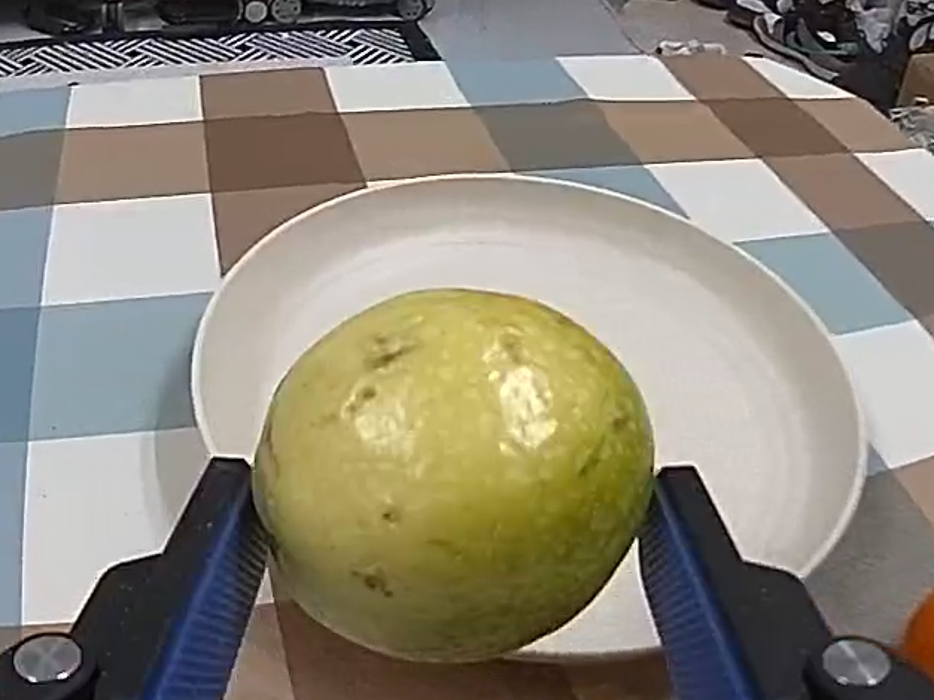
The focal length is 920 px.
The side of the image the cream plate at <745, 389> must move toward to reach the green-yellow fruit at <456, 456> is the left.
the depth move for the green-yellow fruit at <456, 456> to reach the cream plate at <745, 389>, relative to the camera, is farther
